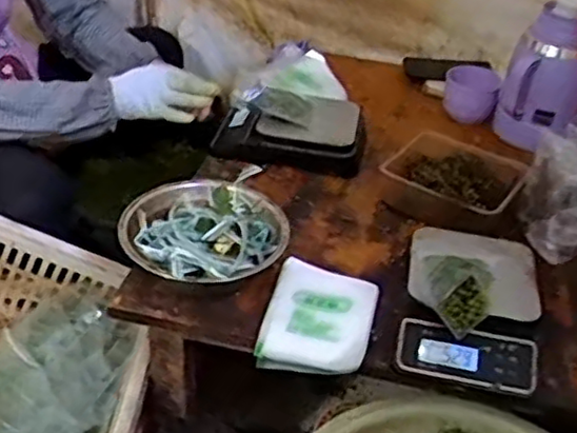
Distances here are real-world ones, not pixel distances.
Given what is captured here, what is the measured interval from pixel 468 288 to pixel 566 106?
21.85 inches

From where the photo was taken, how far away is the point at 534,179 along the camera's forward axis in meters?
0.963

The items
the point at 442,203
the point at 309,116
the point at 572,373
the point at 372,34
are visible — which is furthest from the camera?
the point at 372,34

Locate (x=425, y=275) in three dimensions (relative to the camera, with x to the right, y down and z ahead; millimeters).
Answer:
(149, 64, 783)

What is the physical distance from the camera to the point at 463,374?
29.37 inches

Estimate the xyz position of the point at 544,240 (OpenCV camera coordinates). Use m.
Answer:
(0.326, 0.031, 0.917)

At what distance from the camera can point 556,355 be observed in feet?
2.637

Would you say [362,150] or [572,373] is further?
[362,150]

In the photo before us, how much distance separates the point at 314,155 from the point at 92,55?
0.445 m

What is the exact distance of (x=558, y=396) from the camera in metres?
0.739

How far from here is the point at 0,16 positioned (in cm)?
111.7

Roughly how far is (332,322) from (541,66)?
60.3 centimetres

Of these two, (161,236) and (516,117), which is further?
(516,117)

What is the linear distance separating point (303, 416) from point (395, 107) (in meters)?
0.565

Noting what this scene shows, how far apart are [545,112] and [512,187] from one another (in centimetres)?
19.4

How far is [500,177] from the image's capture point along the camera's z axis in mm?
1009

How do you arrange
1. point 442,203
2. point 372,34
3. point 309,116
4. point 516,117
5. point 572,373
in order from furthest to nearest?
point 372,34 > point 516,117 > point 309,116 > point 442,203 > point 572,373

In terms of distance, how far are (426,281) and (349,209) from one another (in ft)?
0.826

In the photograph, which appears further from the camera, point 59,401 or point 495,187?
point 495,187

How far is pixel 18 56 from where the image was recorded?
4.156 feet

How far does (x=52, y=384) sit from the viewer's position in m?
0.892

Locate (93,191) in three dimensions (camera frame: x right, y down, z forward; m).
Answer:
(-0.386, -0.050, 1.446)

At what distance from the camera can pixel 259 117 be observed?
1067mm
